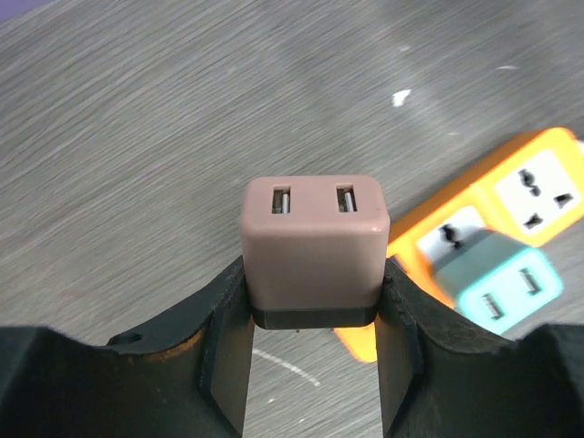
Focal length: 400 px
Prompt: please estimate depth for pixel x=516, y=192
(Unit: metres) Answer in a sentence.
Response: From the viewpoint of this photo, pixel x=516, y=192 is 0.194 metres away.

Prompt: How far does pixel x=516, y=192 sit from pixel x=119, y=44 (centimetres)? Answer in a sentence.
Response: The segment joining pixel x=119, y=44 and pixel x=516, y=192 has a length of 23.0 centimetres.

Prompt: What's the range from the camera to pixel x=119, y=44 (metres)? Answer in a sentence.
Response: From the lens, pixel x=119, y=44 is about 0.227 metres away.

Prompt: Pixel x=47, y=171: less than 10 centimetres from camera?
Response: no

